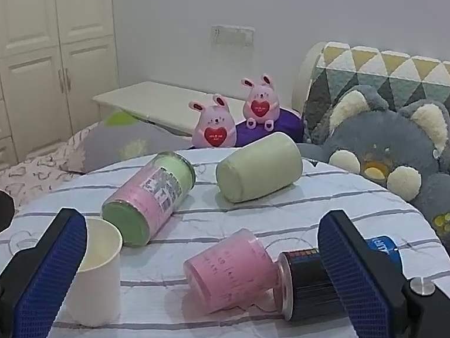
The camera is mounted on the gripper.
(1) camera to the green cup @ [260, 168] distance pls
Measure in cm.
Solution: approximately 47.0 cm
(2) camera to the white cup @ [96, 274] distance pls
Measure in cm.
Solution: approximately 25.6 cm
(3) camera to the pink cup @ [231, 274] distance pls
Measure in cm.
Solution: approximately 29.3 cm
(4) camera to the blue can @ [310, 285] distance pls
Measure in cm.
Solution: approximately 26.7 cm
(5) From the image, estimate how long the green cup @ [260, 168] really is. Measure in cm.
Solution: approximately 12.0 cm
(6) Could you tell me whether the green cup @ [260, 168] would fit into a gap 20 cm wide? Return a boolean.
Solution: true
